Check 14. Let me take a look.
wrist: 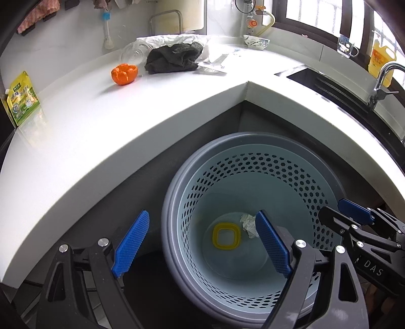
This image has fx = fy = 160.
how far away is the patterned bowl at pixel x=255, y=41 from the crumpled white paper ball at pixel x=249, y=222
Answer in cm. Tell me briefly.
About 66.6 centimeters apart.
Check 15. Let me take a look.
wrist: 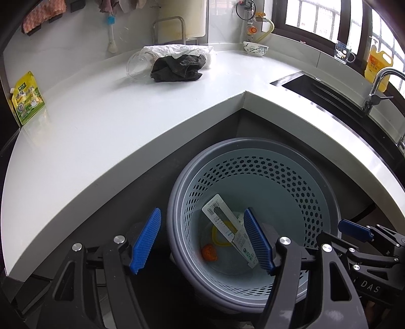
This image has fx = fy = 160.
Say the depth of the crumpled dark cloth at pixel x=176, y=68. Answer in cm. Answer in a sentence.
The camera is 23.2 centimeters from the crumpled dark cloth at pixel x=176, y=68.
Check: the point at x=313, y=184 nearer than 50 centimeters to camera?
Yes
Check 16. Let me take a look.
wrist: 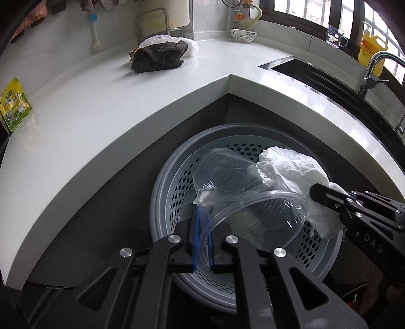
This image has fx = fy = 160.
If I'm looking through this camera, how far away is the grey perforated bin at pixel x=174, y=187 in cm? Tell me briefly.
20.8 centimeters, roughly.
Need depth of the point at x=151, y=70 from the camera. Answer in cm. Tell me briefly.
Around 22.7 centimeters.
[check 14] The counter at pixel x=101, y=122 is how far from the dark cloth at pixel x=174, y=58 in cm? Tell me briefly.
15.7 centimeters or so.
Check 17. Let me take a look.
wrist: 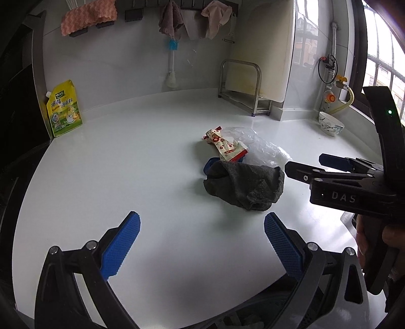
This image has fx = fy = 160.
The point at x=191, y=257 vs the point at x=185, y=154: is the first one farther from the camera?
No
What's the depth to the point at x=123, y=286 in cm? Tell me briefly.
Estimated at 11.3 centimeters.
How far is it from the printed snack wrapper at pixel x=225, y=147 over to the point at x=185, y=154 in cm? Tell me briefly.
About 7.8 centimeters, straight-line.
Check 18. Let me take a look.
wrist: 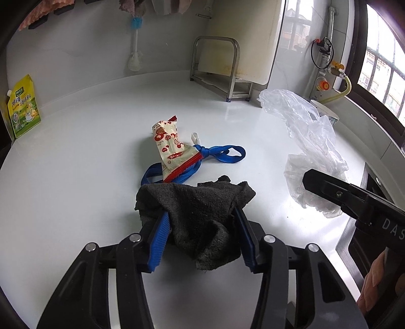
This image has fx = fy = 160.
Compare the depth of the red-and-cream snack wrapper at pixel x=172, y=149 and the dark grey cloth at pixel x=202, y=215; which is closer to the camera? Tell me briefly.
The dark grey cloth.
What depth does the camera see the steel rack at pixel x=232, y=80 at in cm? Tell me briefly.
31.9 centimeters or so.
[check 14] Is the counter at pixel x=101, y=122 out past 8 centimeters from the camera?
Yes
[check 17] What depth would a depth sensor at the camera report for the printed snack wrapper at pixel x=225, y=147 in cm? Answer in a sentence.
The printed snack wrapper at pixel x=225, y=147 sits about 24.6 centimeters away.
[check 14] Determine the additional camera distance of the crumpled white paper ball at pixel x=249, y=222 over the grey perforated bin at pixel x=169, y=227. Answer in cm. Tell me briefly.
Approximately 21.3 centimeters.
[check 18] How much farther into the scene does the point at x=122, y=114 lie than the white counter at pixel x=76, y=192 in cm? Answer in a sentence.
It's 13.2 centimeters deeper.
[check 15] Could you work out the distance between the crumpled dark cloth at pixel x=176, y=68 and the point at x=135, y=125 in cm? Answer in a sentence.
I'd say 14.7 centimeters.
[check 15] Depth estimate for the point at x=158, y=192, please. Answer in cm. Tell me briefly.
Approximately 21.9 centimeters.
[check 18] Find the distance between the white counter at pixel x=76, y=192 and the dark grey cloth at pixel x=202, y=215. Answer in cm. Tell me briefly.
Straight line: 16.1 centimeters.
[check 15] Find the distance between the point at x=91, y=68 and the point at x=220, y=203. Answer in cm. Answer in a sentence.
I'd say 67.7 centimeters.
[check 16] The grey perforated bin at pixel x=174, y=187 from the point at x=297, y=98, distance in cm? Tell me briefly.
Close to 22.2 centimeters.
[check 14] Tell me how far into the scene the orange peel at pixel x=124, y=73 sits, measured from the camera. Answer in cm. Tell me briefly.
Estimated at 18.6 centimeters.
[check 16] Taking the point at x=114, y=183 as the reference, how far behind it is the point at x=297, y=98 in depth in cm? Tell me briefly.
Around 2.7 centimeters, I think.
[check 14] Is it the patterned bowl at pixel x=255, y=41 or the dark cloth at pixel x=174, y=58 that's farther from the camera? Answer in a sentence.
The patterned bowl, it's more distant.
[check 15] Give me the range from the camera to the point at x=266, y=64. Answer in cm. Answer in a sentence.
I'd estimate 42.5 centimeters.
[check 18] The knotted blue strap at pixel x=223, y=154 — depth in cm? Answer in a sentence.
It's roughly 20.3 centimeters from the lens.
